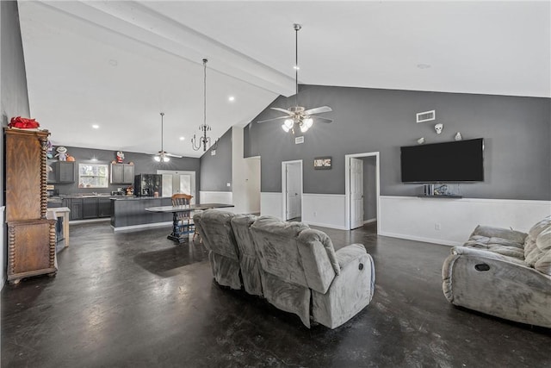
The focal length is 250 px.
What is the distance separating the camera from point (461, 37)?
2658 mm

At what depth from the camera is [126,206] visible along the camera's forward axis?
6.54 metres

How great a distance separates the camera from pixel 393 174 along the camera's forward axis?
562 cm

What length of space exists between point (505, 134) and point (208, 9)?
5200 millimetres

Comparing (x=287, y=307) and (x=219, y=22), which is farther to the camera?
(x=219, y=22)

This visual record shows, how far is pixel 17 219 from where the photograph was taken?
10.3ft

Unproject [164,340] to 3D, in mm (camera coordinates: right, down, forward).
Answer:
(-892, 1254, 1979)

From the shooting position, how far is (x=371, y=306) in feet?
8.34

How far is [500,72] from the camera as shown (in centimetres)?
329

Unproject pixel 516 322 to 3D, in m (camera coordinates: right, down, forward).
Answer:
(2.15, 1.24, 2.21)

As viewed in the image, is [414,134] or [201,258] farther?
[414,134]

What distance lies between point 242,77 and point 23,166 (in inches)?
174

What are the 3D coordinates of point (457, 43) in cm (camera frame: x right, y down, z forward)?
(206, -159, 280)

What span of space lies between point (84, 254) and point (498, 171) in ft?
24.5

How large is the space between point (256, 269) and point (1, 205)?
308 centimetres

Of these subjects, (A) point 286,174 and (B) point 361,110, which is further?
(A) point 286,174

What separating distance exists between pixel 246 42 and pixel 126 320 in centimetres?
418

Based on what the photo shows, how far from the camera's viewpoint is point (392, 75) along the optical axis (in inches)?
173

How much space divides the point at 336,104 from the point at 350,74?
1.71 metres

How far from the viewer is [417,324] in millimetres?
2215

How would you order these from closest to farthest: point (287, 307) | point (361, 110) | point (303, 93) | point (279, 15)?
point (287, 307) < point (279, 15) < point (361, 110) < point (303, 93)

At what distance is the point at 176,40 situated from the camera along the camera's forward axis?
4227 millimetres

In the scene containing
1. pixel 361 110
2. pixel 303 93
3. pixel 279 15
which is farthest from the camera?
pixel 303 93
